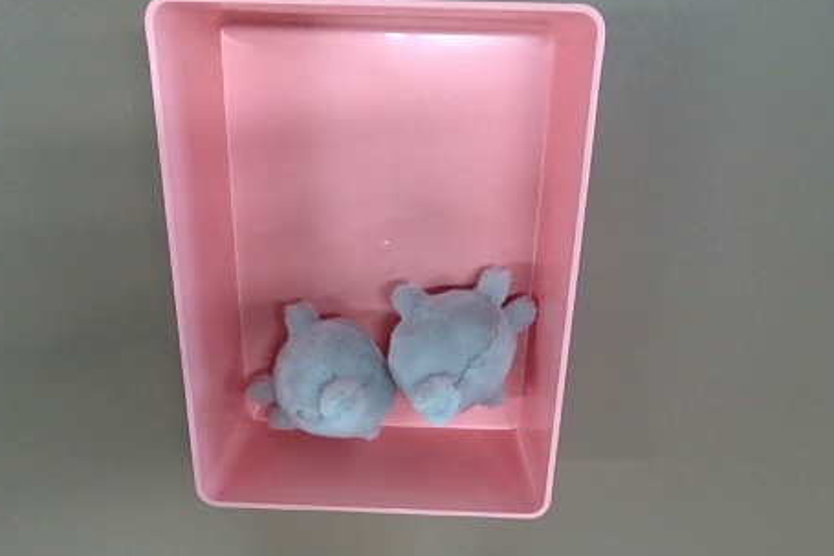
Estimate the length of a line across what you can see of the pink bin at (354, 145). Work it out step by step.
Real span ~ 23.9 cm
Opposite edges: (172, 250), (578, 262)
Apparent span = sqrt((578 - 172)**2 + (262 - 250)**2) = 406 px
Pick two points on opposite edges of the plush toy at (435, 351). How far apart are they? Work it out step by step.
Real span ~ 8.9 cm
Opposite edges: (388, 361), (514, 337)
Apparent span = sqrt((514 - 388)**2 + (361 - 337)**2) = 128 px
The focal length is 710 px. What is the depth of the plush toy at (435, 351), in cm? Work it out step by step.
Distance = focal length * real span / apparent span = 710 * 8.9 / 128 = 49.4 cm
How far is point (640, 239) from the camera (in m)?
0.504
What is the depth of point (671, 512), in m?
0.595
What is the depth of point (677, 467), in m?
0.577
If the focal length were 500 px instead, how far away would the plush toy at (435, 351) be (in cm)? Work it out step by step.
Distance = focal length * real span / apparent span = 500 * 8.9 / 128 = 34.8 cm
